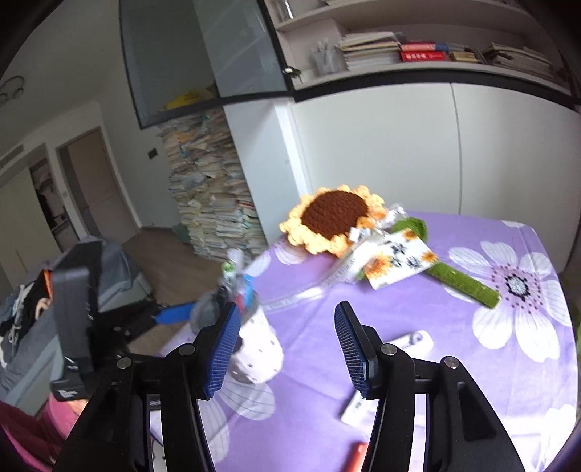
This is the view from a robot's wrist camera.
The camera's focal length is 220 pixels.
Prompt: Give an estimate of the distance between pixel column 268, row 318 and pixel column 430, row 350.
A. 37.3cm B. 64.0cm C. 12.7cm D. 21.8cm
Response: D. 21.8cm

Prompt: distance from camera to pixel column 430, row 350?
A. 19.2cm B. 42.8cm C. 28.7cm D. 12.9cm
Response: A. 19.2cm

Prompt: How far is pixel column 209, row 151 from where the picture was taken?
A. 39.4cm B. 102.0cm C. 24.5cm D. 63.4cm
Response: B. 102.0cm

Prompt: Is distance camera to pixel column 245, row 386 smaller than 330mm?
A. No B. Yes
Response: B. Yes

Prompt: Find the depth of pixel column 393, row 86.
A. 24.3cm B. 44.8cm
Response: B. 44.8cm

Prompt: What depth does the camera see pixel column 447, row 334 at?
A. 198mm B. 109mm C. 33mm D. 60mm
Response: A. 198mm

